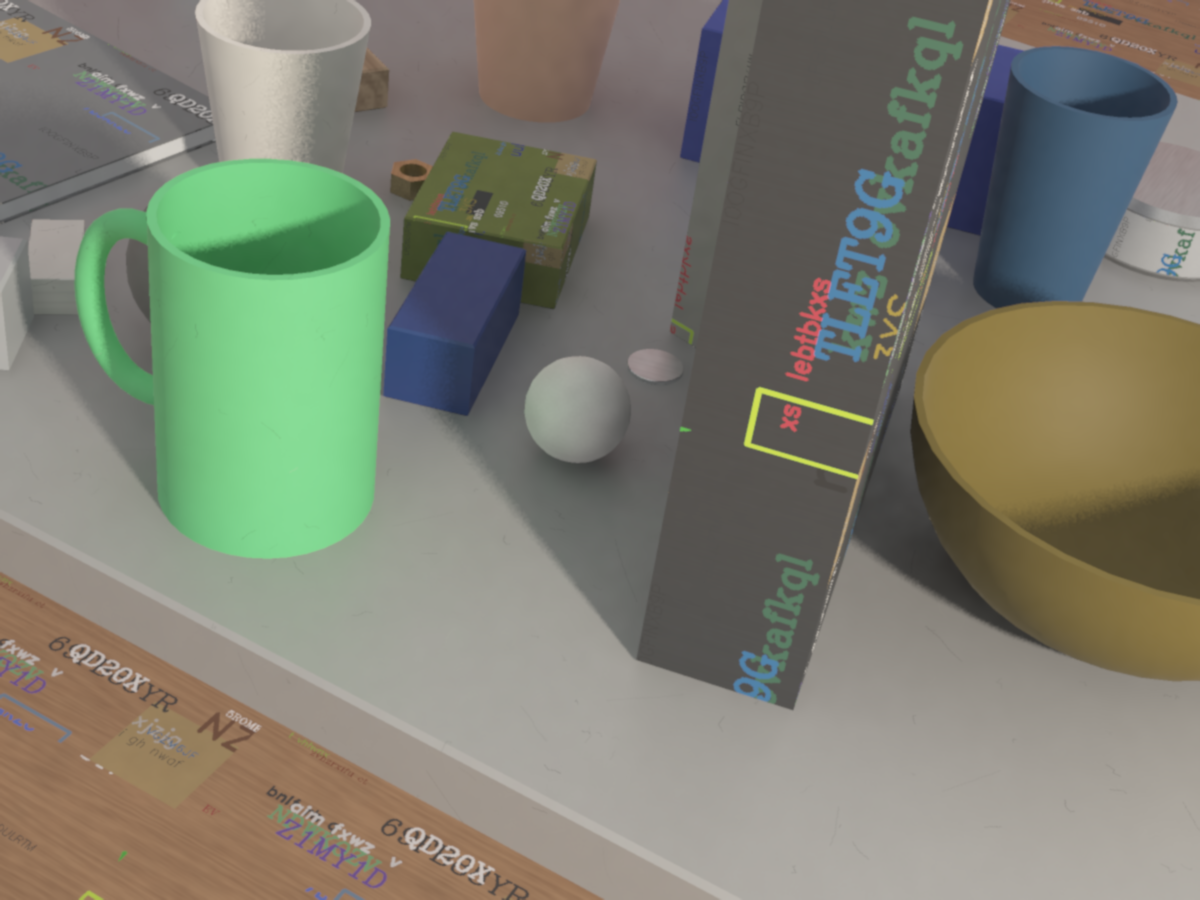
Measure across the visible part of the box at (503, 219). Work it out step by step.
Physical size ≈ 7.4 cm
Endpoints: (413, 202), (581, 235)
Apparent size = √((581 - 413)² + (235 - 202)²) = 171 px
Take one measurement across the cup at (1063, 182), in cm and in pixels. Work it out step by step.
Physical size ≈ 6.0 cm
Endpoints: (992, 170), (1133, 195)
Apparent size = √((1133 - 992)² + (195 - 170)²) = 143 px
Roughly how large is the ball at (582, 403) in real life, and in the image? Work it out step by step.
Physical size ≈ 3.9 cm
Endpoints: (540, 446), (614, 372)
Apparent size = √((614 - 540)² + (446 - 372)²) = 105 px
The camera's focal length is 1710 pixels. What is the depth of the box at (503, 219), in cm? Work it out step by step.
Distance from the camera = focal length × physical size / apparent size = 1710 × 7.4 / 171 = 74.0 cm
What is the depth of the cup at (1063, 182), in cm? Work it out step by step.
Distance from the camera = focal length × physical size / apparent size = 1710 × 6.0 / 143 = 71.7 cm
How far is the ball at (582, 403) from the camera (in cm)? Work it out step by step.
Distance from the camera = focal length × physical size / apparent size = 1710 × 3.9 / 105 = 63.5 cm
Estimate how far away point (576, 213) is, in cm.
73.6
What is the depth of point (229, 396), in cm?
54.1
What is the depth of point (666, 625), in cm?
55.1
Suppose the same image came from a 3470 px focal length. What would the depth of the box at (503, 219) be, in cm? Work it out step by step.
Distance from the camera = focal length × physical size / apparent size = 3470 × 7.4 / 171 = 150.2 cm
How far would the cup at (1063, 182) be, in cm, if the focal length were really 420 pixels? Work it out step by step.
Distance from the camera = focal length × physical size / apparent size = 420 × 6.0 / 143 = 17.6 cm
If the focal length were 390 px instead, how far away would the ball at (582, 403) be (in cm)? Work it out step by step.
Distance from the camera = focal length × physical size / apparent size = 390 × 3.9 / 105 = 14.5 cm
